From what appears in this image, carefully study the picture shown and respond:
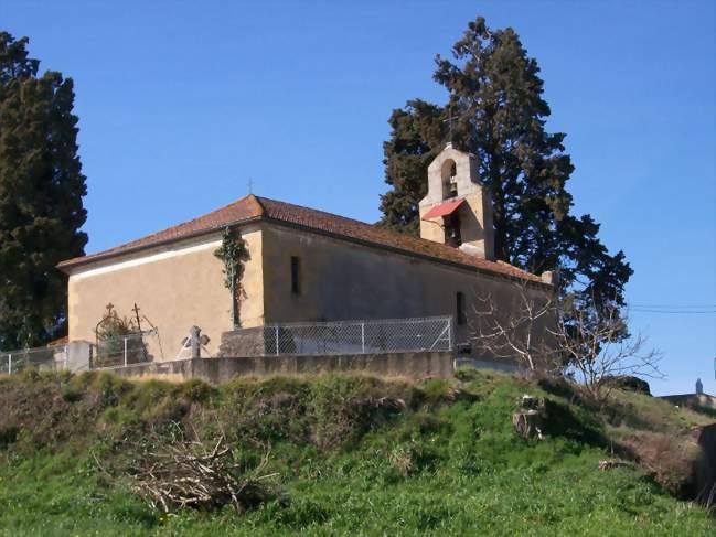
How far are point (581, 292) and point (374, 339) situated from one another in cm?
1981

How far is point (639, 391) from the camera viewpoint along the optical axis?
3819cm

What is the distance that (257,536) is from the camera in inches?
634

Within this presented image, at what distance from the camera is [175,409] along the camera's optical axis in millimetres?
22810

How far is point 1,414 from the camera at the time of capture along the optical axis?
2398 centimetres

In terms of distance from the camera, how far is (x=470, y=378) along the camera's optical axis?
24.9 m

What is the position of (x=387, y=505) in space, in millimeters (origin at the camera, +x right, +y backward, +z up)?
(545, -18000, -4338)

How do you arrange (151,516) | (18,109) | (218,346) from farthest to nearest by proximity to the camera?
(18,109)
(218,346)
(151,516)

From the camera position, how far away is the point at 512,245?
46.7 metres

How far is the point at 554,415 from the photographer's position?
2308cm

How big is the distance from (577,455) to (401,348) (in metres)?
6.51

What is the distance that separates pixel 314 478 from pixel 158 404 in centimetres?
470

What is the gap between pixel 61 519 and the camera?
17.4 m

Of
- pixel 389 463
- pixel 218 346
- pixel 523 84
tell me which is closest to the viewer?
pixel 389 463

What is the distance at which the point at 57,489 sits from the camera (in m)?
20.2

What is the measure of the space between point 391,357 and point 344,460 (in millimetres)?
4433

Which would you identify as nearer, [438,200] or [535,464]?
[535,464]

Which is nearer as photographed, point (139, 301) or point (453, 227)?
point (139, 301)

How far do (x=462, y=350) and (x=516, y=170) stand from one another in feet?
54.7

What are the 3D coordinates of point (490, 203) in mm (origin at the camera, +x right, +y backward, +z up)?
(5515, -41003, 2712)

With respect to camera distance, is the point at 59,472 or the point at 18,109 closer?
the point at 59,472

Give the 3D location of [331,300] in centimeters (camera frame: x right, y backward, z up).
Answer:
(-78, -2914, -95)

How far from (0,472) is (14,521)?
4862mm
